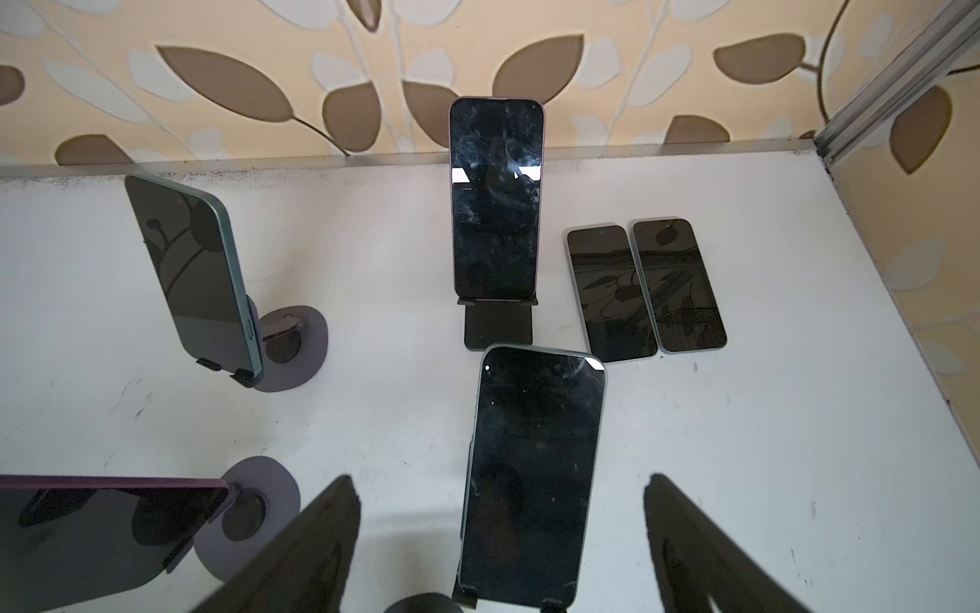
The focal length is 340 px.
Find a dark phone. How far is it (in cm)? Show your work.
Pixel: (620, 335)
Edge pixels: (596, 227), (626, 360)
Size in the image = √((626 - 596)² + (360 - 227)²) = 136 px
Actual size ≈ 14.5 cm
Distance = focal length × actual size / size in the image = 340 × 14.5 / 136 = 36.2 cm
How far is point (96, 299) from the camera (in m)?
0.367
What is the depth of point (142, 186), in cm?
21.9
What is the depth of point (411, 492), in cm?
30.5
